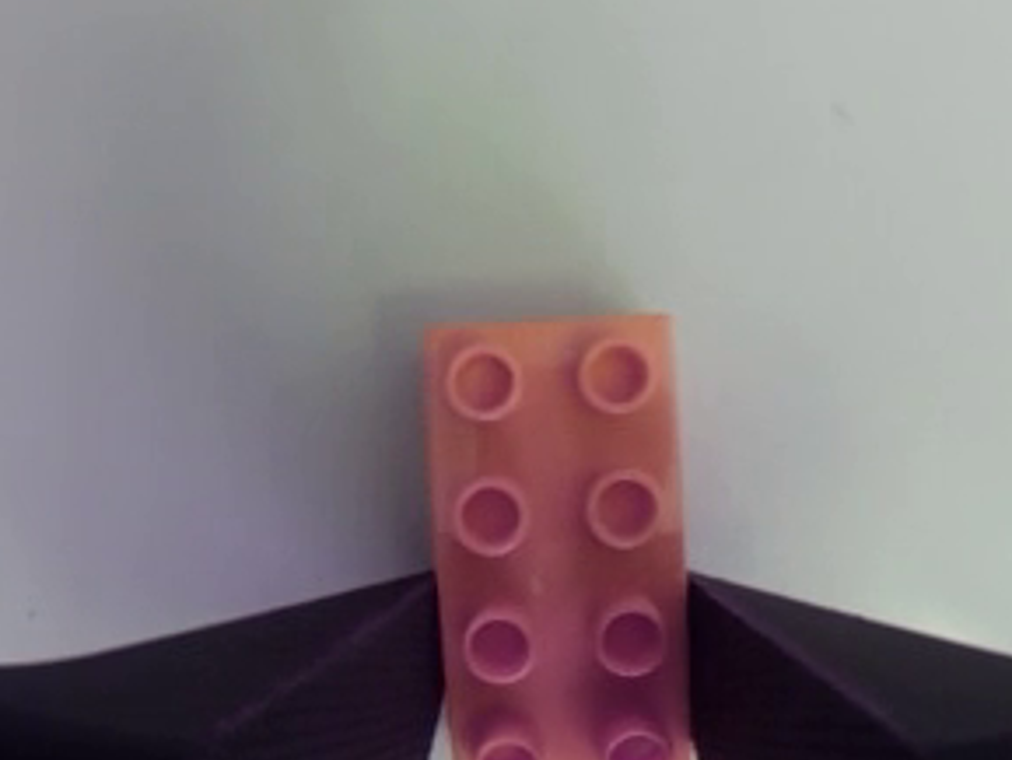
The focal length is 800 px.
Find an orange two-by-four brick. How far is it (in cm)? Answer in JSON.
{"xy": [562, 562], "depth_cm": 9.3}
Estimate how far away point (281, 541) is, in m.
0.114
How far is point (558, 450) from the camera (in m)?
0.094
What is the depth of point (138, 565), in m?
0.113
